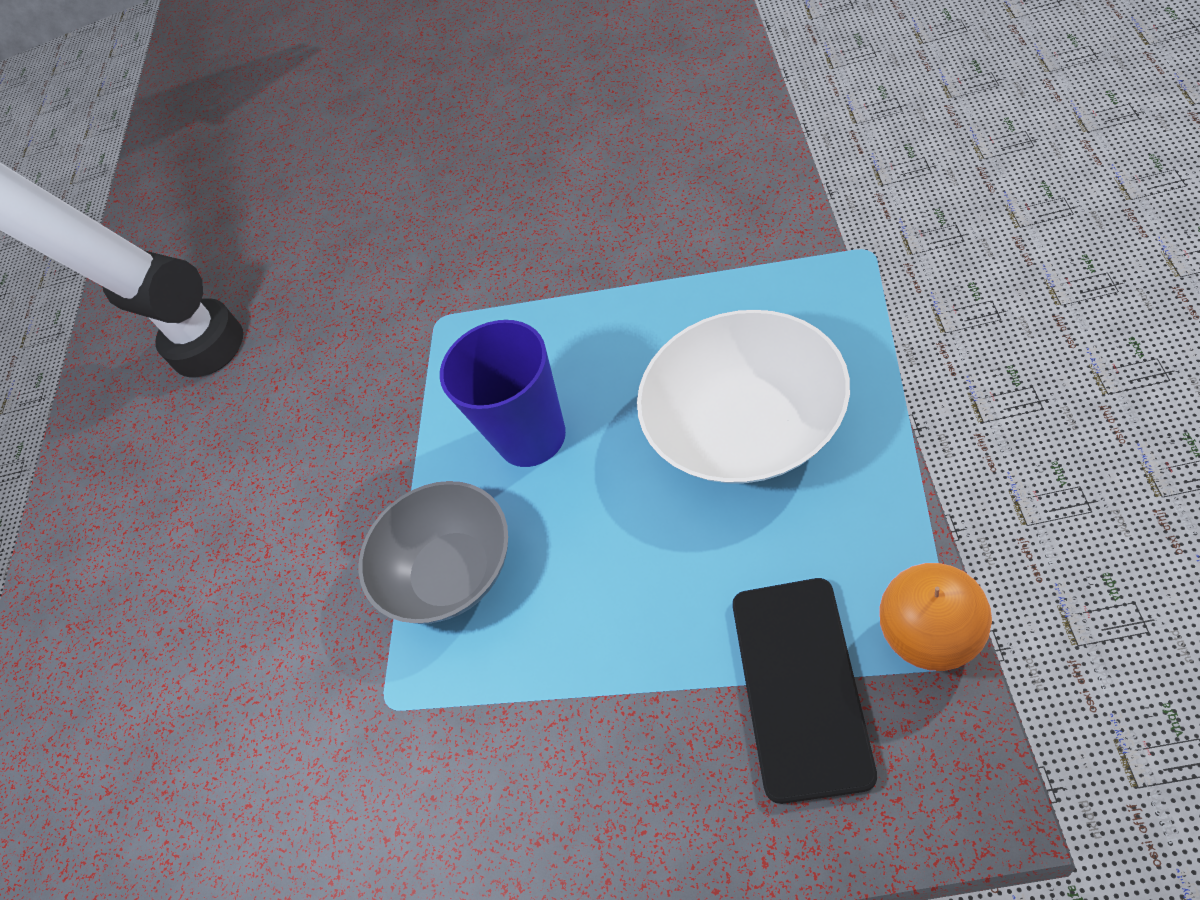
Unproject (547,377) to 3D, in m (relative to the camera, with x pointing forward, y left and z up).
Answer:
(0.717, 0.038, 0.053)

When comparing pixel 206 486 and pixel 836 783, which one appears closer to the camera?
pixel 836 783

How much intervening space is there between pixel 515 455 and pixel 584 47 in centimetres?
54.7

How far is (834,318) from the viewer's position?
2.592ft

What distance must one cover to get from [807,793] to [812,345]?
32.5cm

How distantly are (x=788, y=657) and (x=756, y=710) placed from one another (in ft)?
0.134

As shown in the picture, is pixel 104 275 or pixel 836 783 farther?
pixel 104 275

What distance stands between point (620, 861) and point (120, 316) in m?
0.761

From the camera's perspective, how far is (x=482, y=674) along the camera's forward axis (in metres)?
0.692

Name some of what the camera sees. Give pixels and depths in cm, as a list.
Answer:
- bowl (434, 552): 75.4 cm

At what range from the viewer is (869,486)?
0.701m

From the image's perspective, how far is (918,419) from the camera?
1.793 meters

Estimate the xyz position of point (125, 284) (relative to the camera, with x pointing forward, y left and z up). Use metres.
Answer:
(0.834, 0.405, 0.141)

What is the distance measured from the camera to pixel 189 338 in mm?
907

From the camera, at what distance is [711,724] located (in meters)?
0.635

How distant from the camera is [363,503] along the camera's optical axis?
802mm

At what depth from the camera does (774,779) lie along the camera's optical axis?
59.8 cm

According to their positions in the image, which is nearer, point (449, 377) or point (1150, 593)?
point (449, 377)
